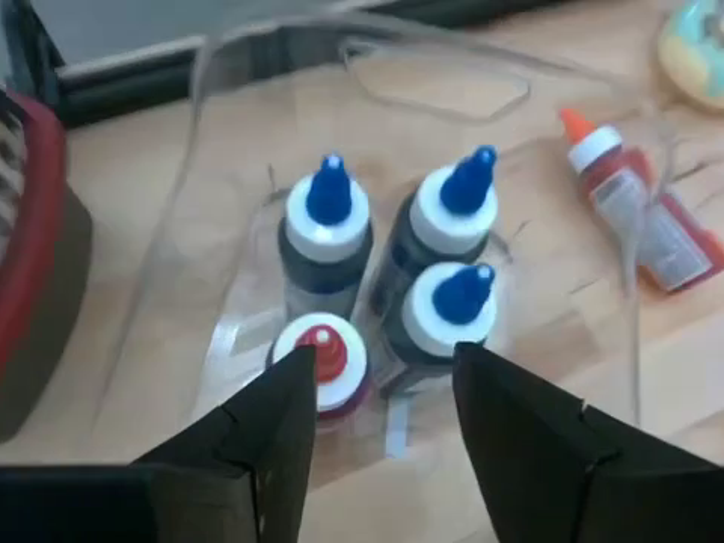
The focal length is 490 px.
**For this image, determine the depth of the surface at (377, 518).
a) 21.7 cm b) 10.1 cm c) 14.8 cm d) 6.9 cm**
a) 21.7 cm

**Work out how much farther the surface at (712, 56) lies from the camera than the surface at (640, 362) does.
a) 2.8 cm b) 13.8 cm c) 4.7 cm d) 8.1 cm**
c) 4.7 cm

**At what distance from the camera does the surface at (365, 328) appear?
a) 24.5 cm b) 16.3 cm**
a) 24.5 cm

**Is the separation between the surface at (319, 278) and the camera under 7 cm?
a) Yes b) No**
b) No

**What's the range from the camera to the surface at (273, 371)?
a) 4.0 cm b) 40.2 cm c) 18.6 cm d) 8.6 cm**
d) 8.6 cm

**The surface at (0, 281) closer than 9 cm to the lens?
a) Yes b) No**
b) No

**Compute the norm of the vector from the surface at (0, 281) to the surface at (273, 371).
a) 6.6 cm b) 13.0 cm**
b) 13.0 cm

